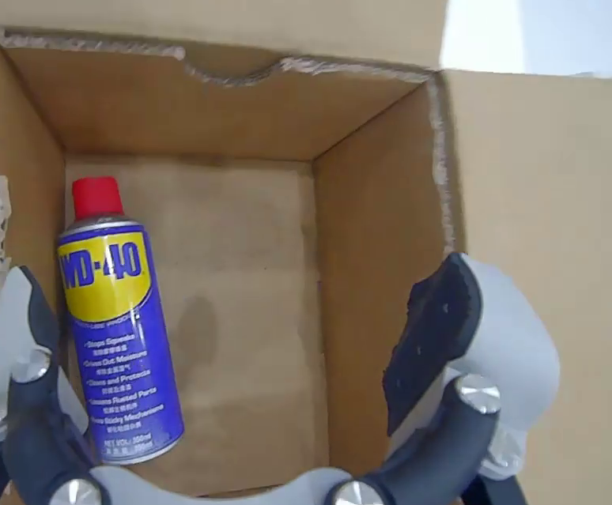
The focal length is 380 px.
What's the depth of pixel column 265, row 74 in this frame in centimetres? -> 20.2 cm.
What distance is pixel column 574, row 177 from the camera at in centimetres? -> 24.1 cm.
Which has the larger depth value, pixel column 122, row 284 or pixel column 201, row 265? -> Pixel column 201, row 265.
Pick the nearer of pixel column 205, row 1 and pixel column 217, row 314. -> Pixel column 205, row 1.
